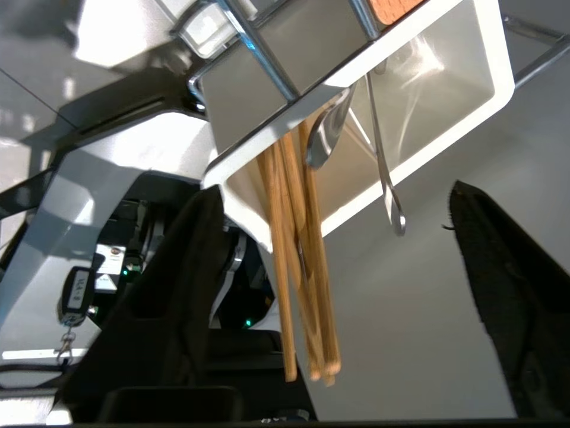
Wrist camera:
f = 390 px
distance the spot at pixel (x=102, y=57) and the spot at pixel (x=440, y=135)
Report lengths in cm. Roughly is fine.
About 64 cm
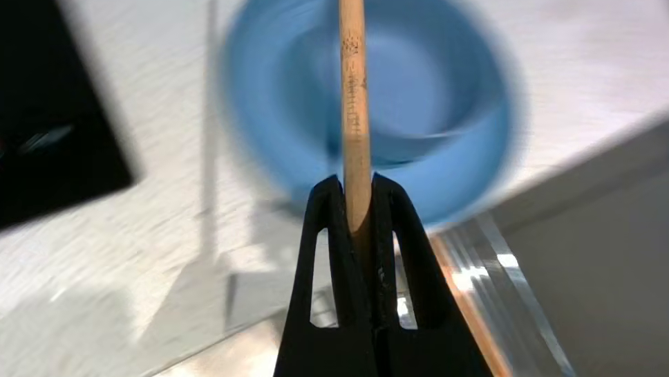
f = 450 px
distance the spot at pixel (x=307, y=107) and the spot at pixel (x=90, y=170)
Report lengths in cm. Roughly is fine.
About 13 cm
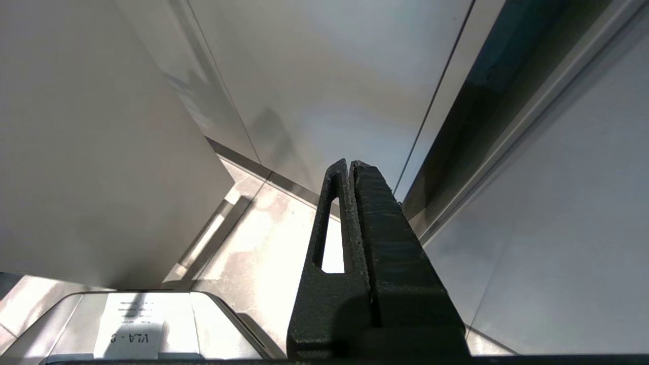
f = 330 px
distance the spot at pixel (x=566, y=189) and the spot at pixel (x=186, y=332)
Report lengths in cm. Roughly is fine.
About 54 cm
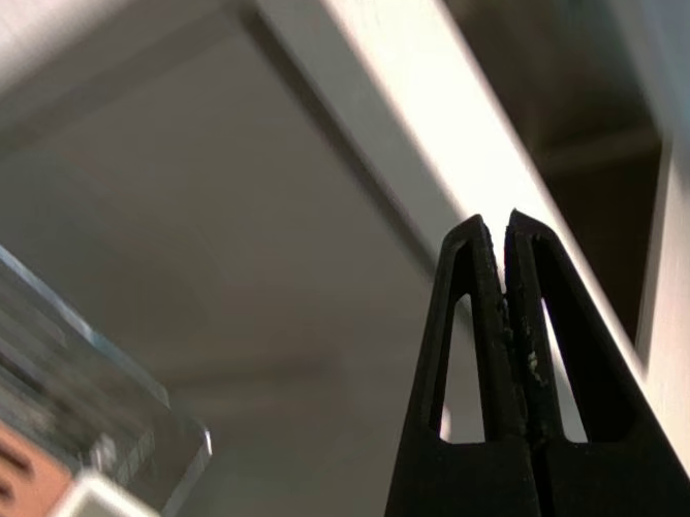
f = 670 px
distance the spot at pixel (x=688, y=445) and the spot at pixel (x=415, y=29)
Report lengths in cm. Roughly is fine.
About 50 cm
